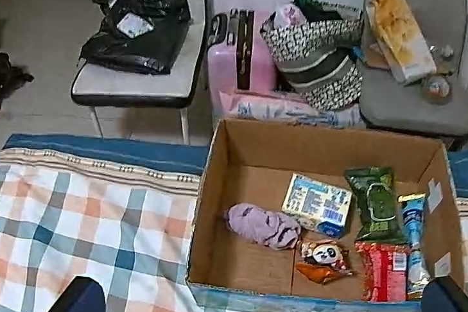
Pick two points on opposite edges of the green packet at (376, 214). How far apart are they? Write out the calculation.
True size ~ 11.4 cm
Edges: (368, 167), (382, 243)
Size in pixels = sqrt((382 - 368)**2 + (243 - 167)**2) = 77 px
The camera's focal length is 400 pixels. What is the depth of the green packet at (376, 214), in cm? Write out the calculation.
Depth = focal length * true size / size in pixels = 400 * 11.4 / 77 = 59.2 cm
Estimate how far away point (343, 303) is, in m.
0.41
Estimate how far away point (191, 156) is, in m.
0.65
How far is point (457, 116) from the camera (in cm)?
115.1
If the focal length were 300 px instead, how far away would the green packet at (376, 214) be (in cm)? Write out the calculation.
Depth = focal length * true size / size in pixels = 300 * 11.4 / 77 = 44.4 cm
